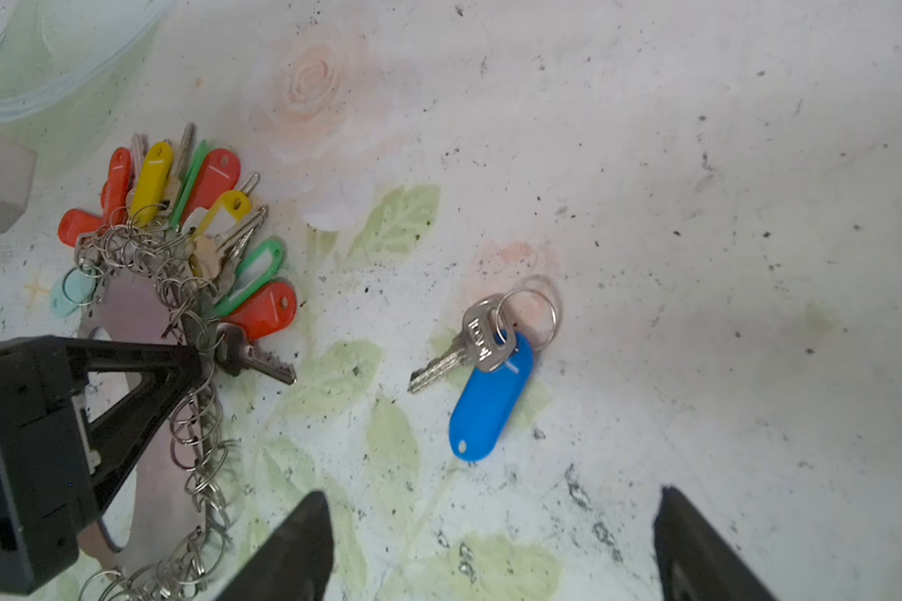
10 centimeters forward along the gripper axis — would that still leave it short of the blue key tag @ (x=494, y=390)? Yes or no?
no
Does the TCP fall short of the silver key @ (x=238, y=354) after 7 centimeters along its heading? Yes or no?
yes
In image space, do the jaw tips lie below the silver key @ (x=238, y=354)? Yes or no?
Yes.
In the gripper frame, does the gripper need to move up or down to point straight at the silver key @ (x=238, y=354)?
The gripper should go down.
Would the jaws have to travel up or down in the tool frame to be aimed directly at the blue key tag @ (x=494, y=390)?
It's down in the gripper's frame.
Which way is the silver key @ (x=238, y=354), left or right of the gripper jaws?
For the silver key @ (x=238, y=354), it's left.
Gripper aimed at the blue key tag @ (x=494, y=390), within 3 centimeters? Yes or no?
no
